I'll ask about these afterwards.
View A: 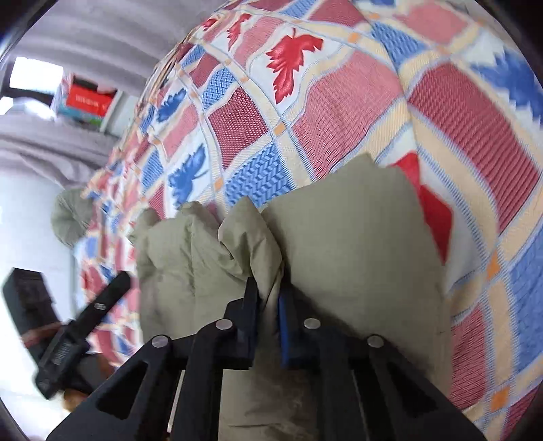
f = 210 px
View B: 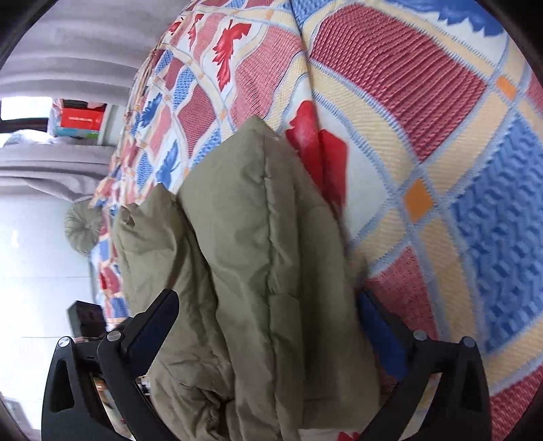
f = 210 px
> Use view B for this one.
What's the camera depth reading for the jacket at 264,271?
84mm
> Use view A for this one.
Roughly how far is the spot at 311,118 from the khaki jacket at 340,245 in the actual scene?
168mm
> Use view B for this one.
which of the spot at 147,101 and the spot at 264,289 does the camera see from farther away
the spot at 147,101
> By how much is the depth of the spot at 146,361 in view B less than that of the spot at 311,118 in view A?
147mm
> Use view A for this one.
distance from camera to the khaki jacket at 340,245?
118mm
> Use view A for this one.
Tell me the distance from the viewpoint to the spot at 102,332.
573mm
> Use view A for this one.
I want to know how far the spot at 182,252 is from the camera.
158mm
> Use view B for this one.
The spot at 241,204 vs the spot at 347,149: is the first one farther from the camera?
nope
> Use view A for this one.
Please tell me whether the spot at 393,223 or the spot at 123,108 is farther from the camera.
the spot at 123,108
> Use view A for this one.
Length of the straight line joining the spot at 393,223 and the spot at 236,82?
397mm
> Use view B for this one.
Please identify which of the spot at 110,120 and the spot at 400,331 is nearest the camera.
the spot at 400,331
